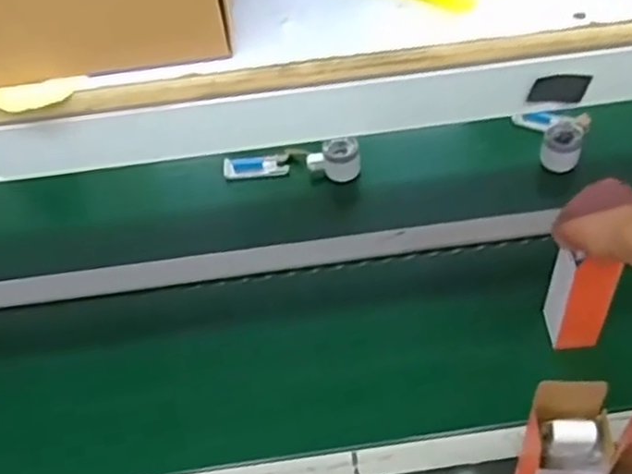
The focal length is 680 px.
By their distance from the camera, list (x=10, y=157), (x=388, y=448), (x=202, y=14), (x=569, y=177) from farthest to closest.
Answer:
(x=569, y=177), (x=388, y=448), (x=10, y=157), (x=202, y=14)

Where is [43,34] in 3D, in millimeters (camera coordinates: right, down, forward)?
(-152, -111, 414)

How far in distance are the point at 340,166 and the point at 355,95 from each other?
2.151 ft

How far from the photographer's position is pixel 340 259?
1043 mm

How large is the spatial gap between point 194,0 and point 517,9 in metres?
0.19

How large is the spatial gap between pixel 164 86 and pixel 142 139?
2.36 inches

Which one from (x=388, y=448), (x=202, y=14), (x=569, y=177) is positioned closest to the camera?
(x=202, y=14)

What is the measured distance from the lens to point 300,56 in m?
0.42

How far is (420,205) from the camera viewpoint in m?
1.17

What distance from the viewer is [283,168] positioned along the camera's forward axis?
45.38 inches

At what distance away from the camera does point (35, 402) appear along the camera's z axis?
1017mm

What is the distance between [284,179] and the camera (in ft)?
3.84

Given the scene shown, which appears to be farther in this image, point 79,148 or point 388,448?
point 388,448

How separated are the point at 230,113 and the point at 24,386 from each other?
28.58 inches

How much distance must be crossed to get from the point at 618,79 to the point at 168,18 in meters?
0.28

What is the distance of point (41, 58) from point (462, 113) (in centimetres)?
26.1

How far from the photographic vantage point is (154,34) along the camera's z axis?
41.7 cm

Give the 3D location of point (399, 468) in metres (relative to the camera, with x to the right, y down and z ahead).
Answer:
(0.104, 0.287, 0.813)

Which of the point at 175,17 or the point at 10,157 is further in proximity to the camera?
the point at 10,157

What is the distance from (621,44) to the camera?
42.2 centimetres

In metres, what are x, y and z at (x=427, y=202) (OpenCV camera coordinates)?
(0.192, -0.056, 1.171)

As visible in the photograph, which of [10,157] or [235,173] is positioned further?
[235,173]

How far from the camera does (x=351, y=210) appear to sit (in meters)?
1.18
